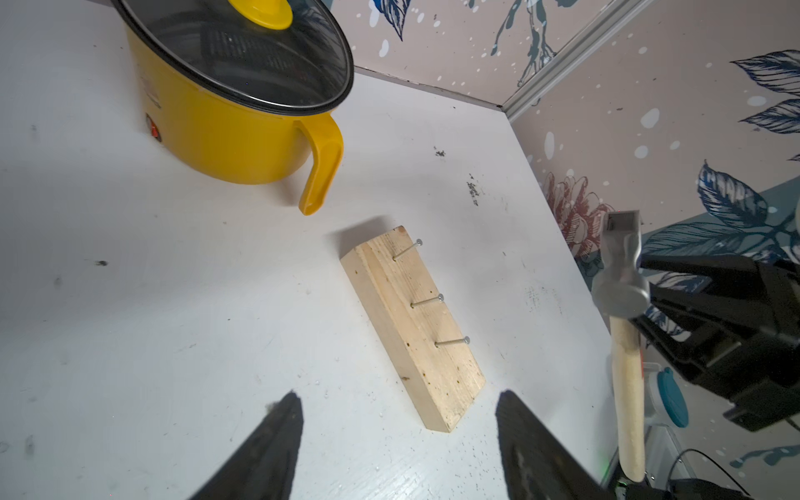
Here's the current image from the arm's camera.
From the tips of the fingers, how far is it to the wooden block @ column 440, row 373 in centimetres? Round it. -> The separation between the fingertips and the wooden block @ column 440, row 373 measures 22 cm.
The distance from the gripper fingertips to the handle @ column 318, row 126 is what in centimetres? Round it. -> The Euclidean distance from the gripper fingertips to the handle @ column 318, row 126 is 20 cm.
